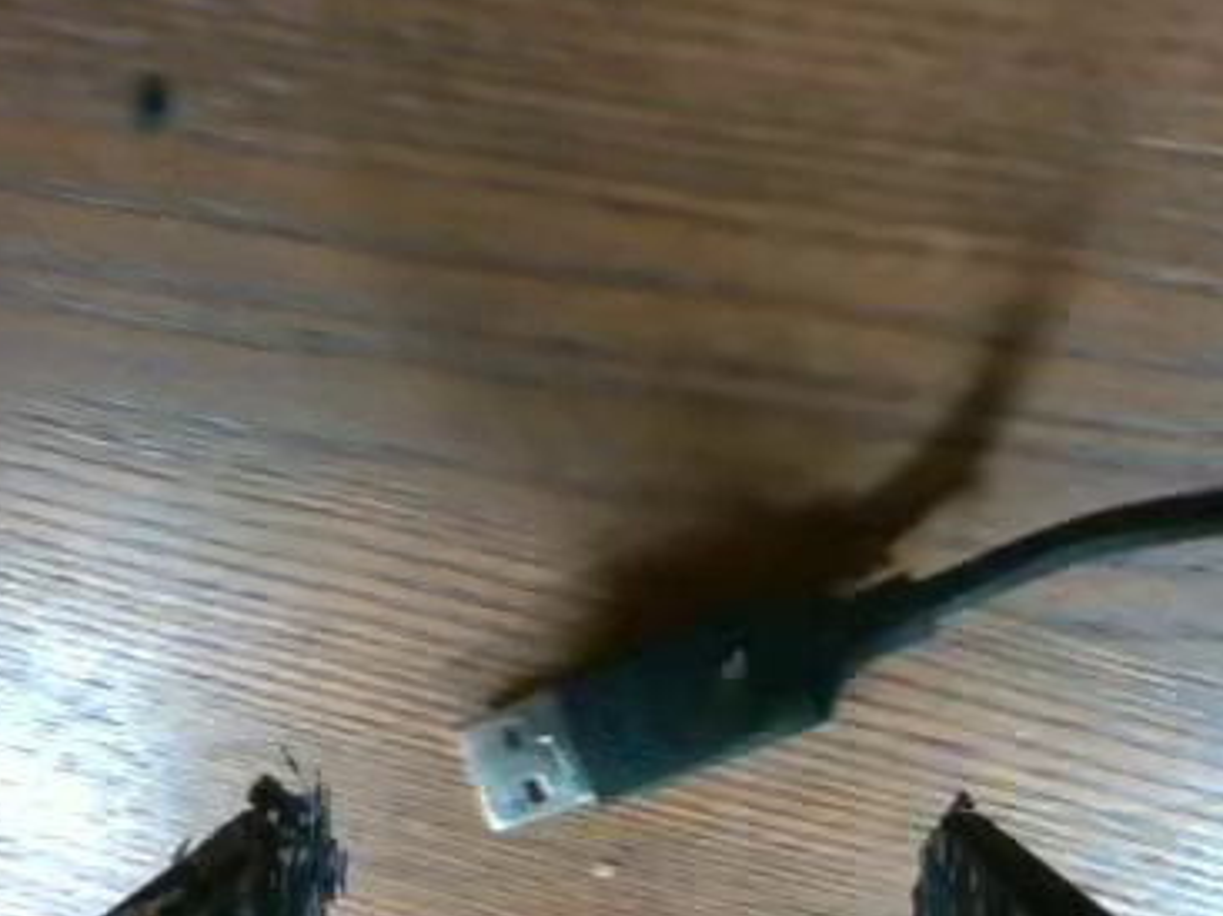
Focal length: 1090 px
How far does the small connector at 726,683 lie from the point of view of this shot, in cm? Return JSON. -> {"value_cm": 10.6}
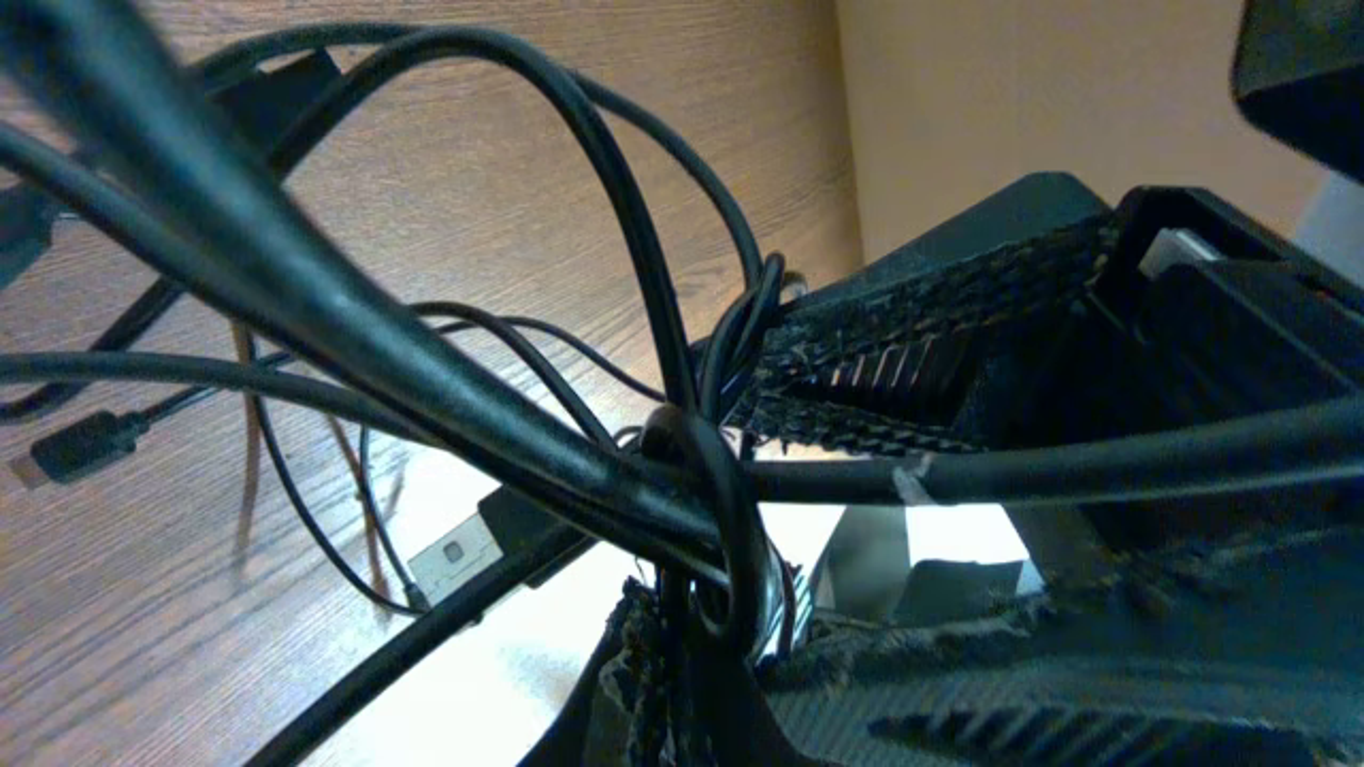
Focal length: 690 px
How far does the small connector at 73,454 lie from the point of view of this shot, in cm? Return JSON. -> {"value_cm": 21.8}
